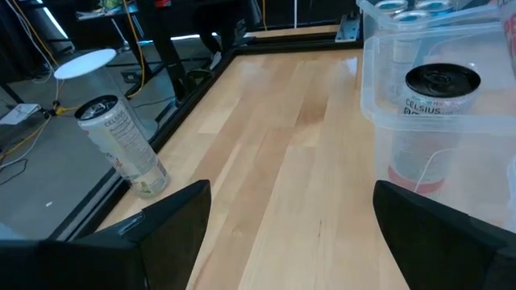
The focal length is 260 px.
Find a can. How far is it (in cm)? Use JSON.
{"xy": [102, 116], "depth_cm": 31.0}
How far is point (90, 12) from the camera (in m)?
2.41
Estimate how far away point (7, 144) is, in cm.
252.0
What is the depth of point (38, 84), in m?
3.52
